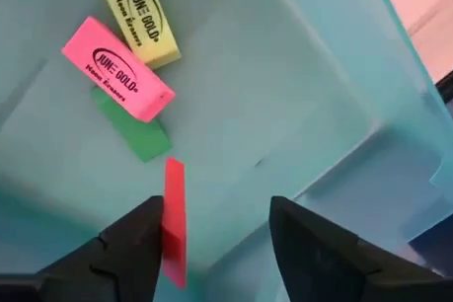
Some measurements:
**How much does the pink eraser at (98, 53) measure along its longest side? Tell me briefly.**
Estimated 48 millimetres.

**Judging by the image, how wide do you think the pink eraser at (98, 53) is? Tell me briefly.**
21 millimetres, roughly.

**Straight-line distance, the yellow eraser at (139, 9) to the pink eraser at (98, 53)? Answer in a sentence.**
They're about 26 millimetres apart.

